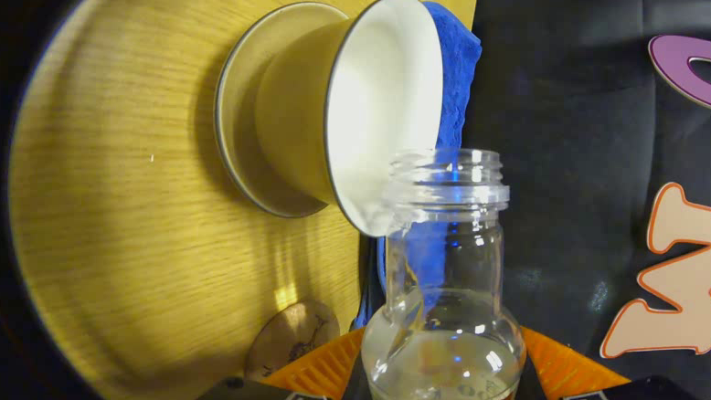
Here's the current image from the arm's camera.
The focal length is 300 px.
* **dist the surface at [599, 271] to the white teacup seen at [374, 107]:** 41.9 centimetres
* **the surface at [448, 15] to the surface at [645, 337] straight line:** 60.8 centimetres
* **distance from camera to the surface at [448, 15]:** 23.1 centimetres
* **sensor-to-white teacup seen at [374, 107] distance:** 13.0 centimetres
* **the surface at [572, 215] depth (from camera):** 33.2 centimetres
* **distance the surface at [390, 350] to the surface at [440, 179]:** 6.4 centimetres
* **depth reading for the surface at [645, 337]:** 24.5 centimetres
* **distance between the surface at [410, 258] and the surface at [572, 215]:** 38.0 centimetres
